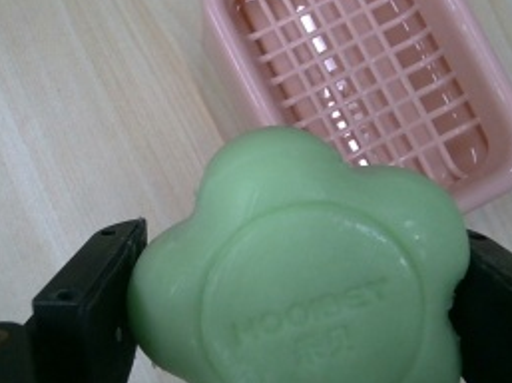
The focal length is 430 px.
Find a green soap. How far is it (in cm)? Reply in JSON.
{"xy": [291, 290], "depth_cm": 6.9}
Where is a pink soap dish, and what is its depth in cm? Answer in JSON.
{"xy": [355, 60], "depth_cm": 17.0}
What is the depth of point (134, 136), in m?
0.182
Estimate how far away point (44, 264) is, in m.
0.179
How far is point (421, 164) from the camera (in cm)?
16.7
